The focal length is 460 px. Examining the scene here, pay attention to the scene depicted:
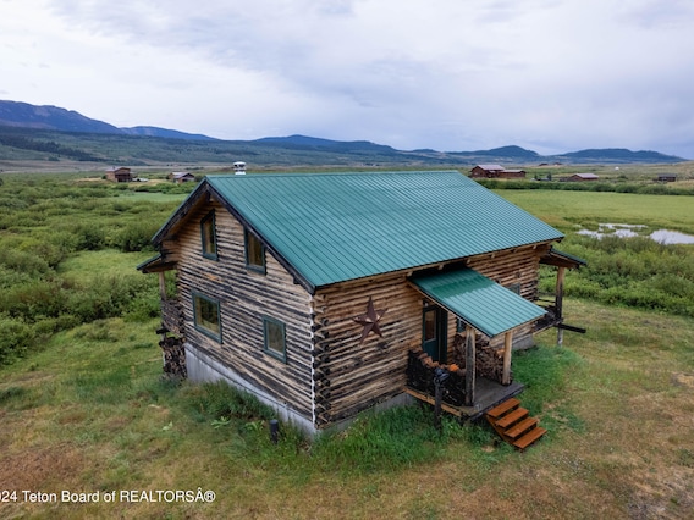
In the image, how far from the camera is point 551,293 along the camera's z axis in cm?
2531

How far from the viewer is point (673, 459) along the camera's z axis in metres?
10.3

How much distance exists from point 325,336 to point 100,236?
121 ft

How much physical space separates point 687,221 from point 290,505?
5433 cm

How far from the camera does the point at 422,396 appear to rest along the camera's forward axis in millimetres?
11570

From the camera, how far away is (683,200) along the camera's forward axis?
6565 cm

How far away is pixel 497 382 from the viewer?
1209cm

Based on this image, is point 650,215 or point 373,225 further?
point 650,215

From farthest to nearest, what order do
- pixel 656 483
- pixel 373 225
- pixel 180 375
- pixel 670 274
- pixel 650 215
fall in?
pixel 650 215, pixel 670 274, pixel 180 375, pixel 373 225, pixel 656 483

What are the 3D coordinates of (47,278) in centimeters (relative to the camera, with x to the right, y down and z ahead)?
(-1799, 114, 2852)

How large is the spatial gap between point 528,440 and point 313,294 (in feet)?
20.3

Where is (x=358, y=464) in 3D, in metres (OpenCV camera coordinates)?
(0.26, 4.49, 10.15)

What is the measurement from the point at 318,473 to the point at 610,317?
693 inches

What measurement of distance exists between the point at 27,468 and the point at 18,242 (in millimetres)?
32265

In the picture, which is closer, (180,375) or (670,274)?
(180,375)

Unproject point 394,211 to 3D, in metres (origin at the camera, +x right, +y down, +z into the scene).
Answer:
(1.39, -1.42, 13.61)

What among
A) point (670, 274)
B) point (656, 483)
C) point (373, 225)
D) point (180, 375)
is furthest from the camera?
point (670, 274)

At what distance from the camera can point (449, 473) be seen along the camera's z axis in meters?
9.88

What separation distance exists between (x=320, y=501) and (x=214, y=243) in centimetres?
735

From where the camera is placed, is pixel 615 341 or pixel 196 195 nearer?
pixel 196 195

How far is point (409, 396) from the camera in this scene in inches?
488

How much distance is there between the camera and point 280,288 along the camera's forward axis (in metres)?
11.2

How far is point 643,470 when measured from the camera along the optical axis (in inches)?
390
